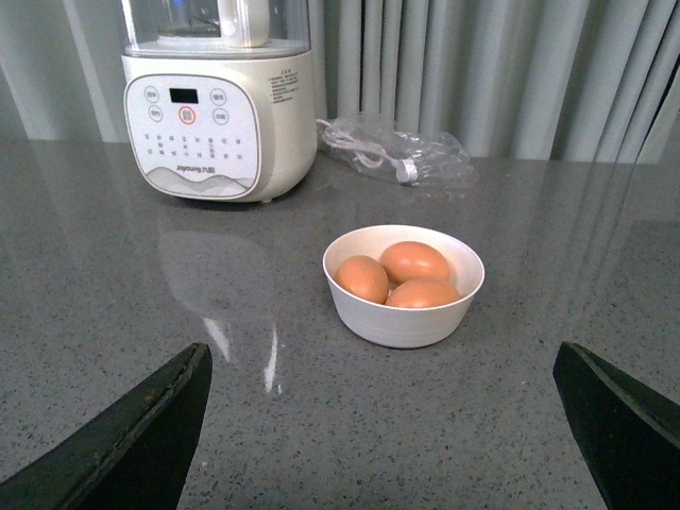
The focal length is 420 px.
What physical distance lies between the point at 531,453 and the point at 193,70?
425 millimetres

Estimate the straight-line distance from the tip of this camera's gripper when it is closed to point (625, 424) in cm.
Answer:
5.1

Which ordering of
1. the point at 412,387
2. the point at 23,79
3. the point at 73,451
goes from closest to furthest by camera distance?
the point at 73,451 → the point at 412,387 → the point at 23,79

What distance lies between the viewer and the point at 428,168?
565 millimetres

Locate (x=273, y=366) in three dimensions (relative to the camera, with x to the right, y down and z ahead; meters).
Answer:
(-0.046, 0.071, 0.286)

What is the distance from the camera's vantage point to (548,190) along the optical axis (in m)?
0.577

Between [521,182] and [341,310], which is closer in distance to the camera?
[341,310]

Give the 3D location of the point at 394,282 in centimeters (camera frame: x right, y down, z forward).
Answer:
(4.3, 1.8, 34.0)

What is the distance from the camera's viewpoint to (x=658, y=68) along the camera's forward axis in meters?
0.607

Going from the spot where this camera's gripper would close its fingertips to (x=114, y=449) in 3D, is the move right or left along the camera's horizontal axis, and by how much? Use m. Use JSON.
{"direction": "left", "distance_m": 0.043}

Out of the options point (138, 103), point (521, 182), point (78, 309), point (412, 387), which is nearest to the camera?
point (412, 387)

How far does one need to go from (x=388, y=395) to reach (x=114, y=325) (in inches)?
8.42

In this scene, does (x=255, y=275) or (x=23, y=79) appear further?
(x=23, y=79)

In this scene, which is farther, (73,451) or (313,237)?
(313,237)

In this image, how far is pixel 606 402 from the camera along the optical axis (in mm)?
83

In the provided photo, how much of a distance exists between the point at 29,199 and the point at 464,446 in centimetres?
58.7

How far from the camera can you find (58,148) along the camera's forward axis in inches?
28.91

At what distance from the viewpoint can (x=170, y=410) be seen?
7.9 cm

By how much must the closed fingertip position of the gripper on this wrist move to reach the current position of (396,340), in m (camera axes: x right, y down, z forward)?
(0.030, 0.032, 0.189)

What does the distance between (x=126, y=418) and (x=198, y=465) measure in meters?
0.176

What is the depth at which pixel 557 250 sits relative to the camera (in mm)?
430

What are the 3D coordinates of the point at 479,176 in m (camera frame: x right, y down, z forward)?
(0.204, -0.123, 0.622)

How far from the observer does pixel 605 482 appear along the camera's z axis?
0.085 m

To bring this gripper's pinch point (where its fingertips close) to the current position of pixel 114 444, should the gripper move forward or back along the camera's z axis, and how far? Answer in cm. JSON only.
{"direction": "back", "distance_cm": 3.5}

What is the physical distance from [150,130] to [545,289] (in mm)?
424

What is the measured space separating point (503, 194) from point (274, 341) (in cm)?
39.4

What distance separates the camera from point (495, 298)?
357mm
